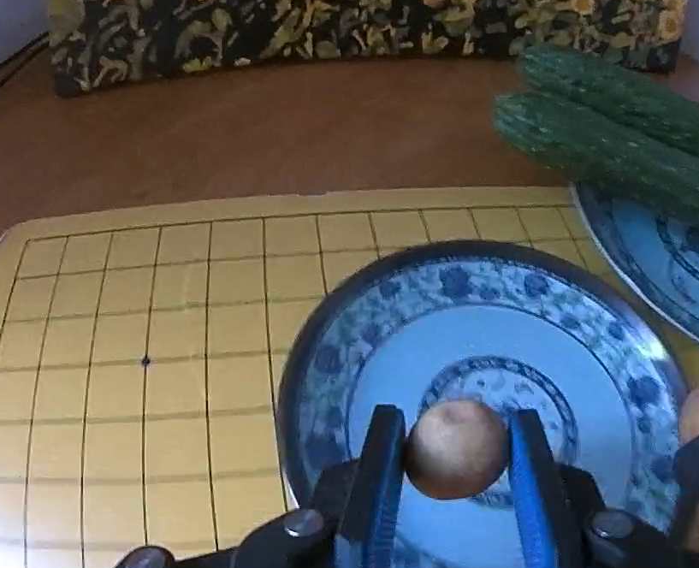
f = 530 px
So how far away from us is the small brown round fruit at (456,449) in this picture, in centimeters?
About 10.3 centimeters
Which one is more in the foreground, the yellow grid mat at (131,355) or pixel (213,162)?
The yellow grid mat at (131,355)
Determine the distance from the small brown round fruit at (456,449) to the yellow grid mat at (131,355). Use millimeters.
About 120 millimeters
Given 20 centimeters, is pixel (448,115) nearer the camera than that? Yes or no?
No
